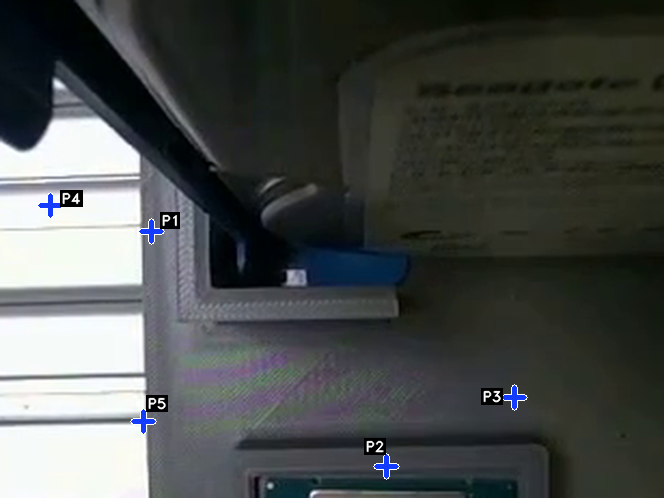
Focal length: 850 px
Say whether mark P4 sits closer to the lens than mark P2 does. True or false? false
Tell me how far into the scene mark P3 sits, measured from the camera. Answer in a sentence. I'd say 0.156 metres.
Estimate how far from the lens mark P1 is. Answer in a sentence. That's 0.163 metres.
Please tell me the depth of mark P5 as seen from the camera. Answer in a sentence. It's roughly 0.165 metres from the lens.
